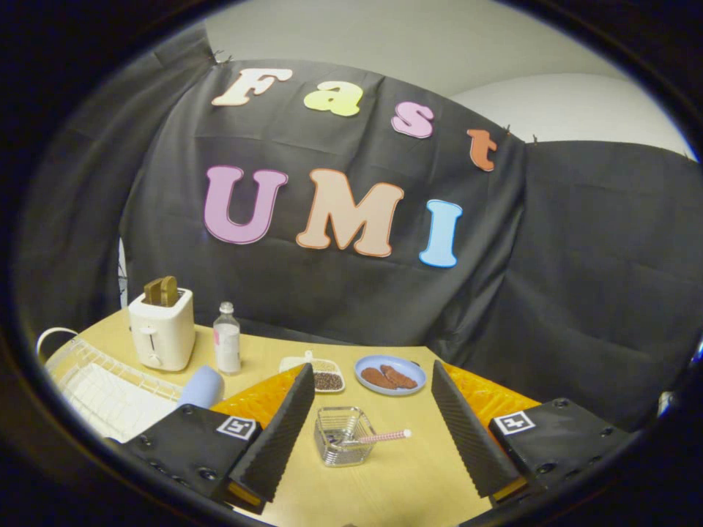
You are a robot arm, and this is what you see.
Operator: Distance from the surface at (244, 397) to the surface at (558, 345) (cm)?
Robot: ~105 centimetres.
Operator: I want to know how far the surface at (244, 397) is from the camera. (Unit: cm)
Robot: ~9 centimetres.
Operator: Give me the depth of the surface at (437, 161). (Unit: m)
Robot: ~0.89 metres.
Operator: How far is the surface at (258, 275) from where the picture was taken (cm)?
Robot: ~83 centimetres.
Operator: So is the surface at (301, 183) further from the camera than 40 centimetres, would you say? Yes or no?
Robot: Yes.
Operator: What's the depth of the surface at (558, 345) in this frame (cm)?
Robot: ~62 centimetres.
